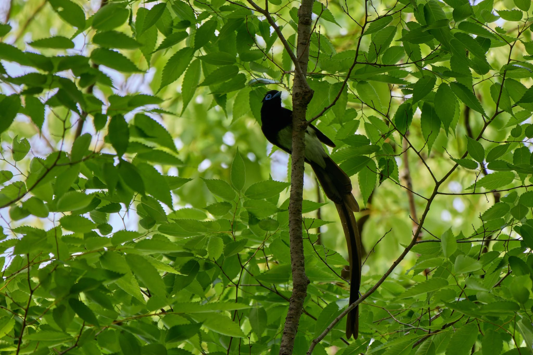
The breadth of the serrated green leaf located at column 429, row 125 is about 1.0 inches.
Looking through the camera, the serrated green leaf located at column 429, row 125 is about 35.2 inches away.
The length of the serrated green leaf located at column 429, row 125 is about 2.4 inches.
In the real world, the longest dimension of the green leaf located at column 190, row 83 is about 2.8 inches.
